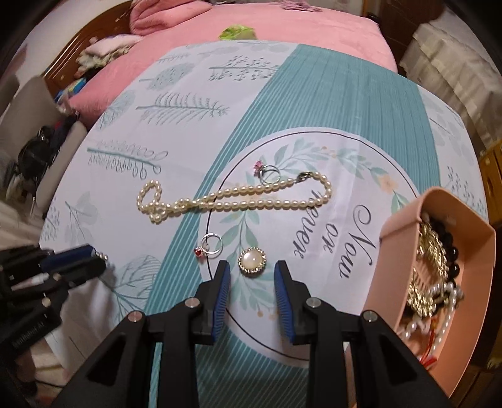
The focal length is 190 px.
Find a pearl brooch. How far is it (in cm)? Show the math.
Location: (251, 257)
Edge pixels: (238, 266), (266, 257)
Span in pixels = √((266 - 238)² + (266 - 257)²) = 29 px
Physical span ≈ 2.0 cm
Depth = focal length · physical span / span in pixels = 190 · 2.0 / 29 = 13.1 cm
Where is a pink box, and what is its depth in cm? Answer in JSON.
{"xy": [404, 245], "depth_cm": 8.9}
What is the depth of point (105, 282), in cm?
14.0
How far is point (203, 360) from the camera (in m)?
0.113
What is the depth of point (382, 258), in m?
0.115
